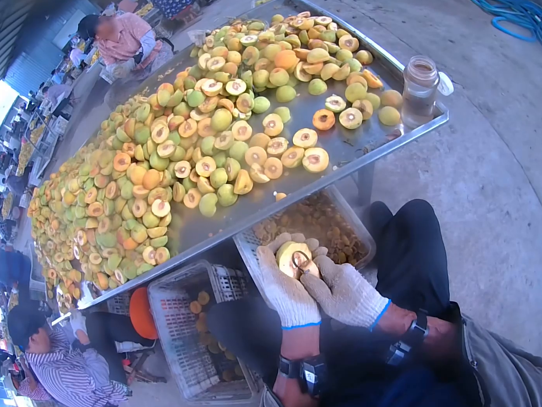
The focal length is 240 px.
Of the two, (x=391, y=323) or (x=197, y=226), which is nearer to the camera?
(x=391, y=323)

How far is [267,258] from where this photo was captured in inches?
14.07

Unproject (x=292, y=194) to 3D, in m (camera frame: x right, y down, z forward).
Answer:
(0.052, -0.021, 0.580)

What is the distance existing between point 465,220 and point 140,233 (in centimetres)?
126.1

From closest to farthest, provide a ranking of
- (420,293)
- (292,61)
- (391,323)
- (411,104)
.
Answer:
(391,323)
(420,293)
(411,104)
(292,61)

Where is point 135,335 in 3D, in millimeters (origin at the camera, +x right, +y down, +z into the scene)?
(-756, 718, 1024)

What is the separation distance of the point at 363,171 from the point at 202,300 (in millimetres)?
938

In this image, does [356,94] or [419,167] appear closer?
[356,94]

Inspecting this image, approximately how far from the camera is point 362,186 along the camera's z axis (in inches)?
38.13

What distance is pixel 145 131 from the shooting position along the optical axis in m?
0.713

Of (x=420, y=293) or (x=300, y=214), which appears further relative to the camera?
(x=300, y=214)

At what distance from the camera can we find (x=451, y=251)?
759mm

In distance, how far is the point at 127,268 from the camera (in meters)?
0.685

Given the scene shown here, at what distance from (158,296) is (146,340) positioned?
1.525 feet

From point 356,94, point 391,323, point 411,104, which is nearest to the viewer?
point 391,323

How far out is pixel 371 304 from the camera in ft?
1.015

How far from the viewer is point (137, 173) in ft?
2.302

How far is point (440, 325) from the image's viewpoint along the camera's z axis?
0.273 meters

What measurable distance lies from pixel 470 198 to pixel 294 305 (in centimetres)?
98.6

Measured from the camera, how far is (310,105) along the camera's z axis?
70.9 cm

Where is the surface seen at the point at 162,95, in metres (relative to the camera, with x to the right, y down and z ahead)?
(-0.357, -0.349, 0.670)

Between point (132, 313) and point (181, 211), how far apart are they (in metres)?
0.674

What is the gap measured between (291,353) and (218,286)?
0.513 m
